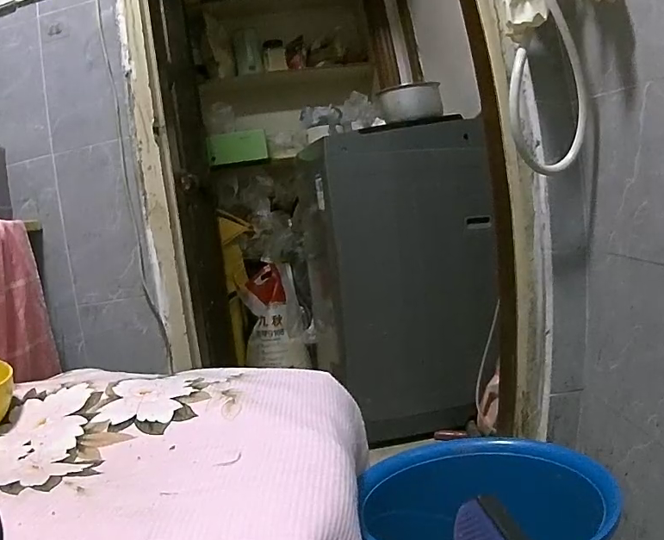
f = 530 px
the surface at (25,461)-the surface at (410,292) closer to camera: The surface at (25,461)
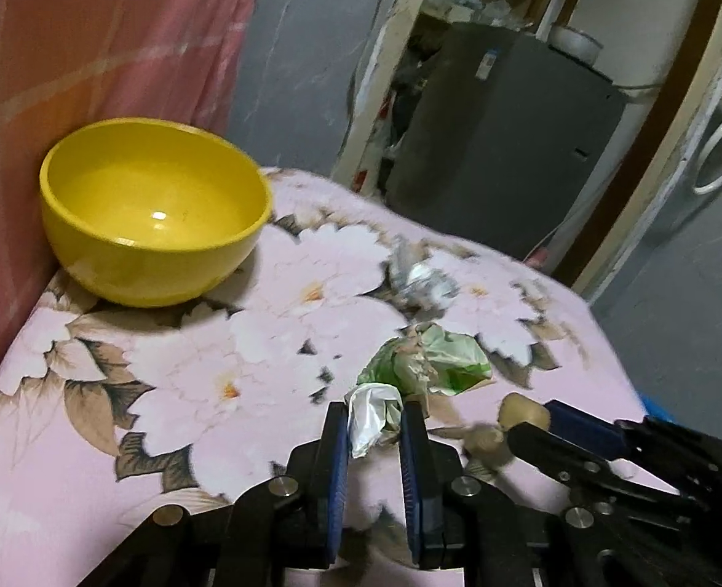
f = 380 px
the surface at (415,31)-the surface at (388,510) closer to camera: The surface at (388,510)
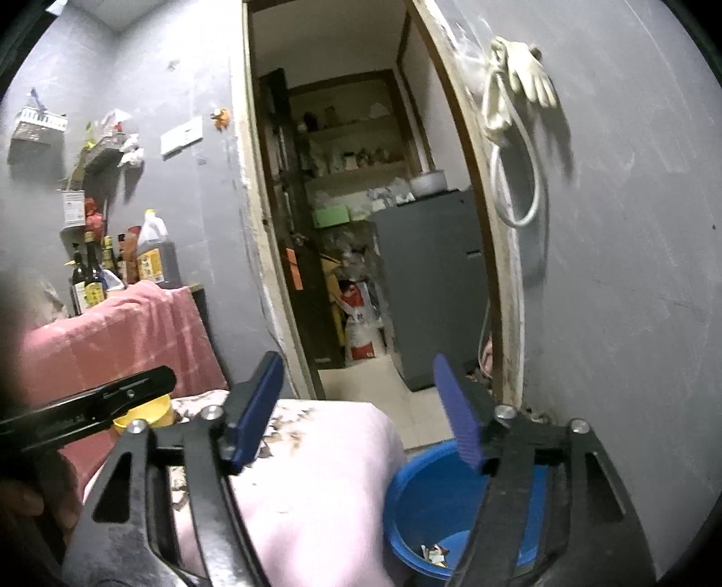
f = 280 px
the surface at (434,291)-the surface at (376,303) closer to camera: The surface at (434,291)
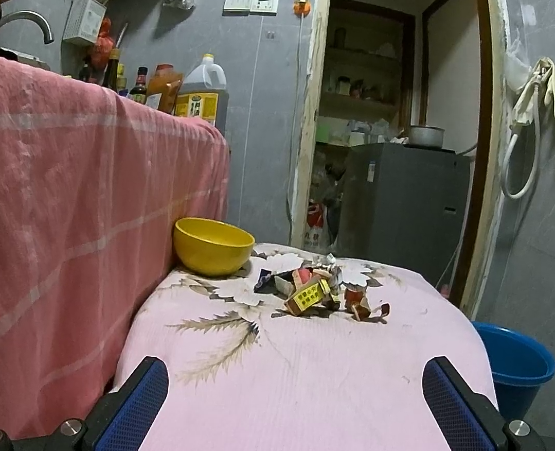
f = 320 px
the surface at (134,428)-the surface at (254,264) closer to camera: The surface at (134,428)
